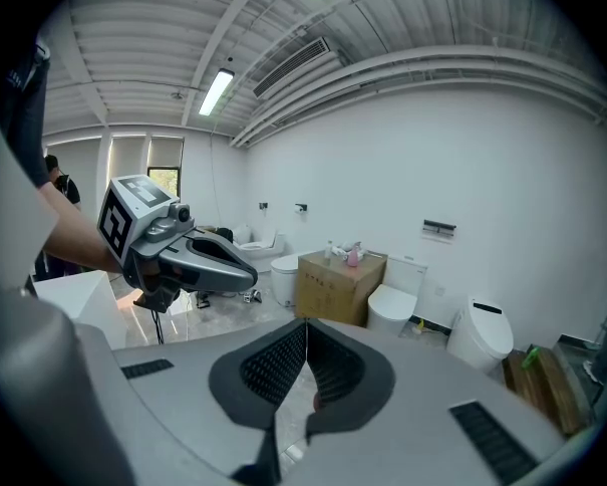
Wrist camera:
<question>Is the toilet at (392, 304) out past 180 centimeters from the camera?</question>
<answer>nope</answer>
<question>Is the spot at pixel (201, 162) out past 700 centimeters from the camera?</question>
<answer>nope</answer>
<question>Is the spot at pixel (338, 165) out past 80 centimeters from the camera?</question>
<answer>yep</answer>
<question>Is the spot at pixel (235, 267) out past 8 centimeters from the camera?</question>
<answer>yep</answer>
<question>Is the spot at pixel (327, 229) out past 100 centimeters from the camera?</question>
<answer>yep</answer>
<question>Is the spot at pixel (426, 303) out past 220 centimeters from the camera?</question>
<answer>nope</answer>
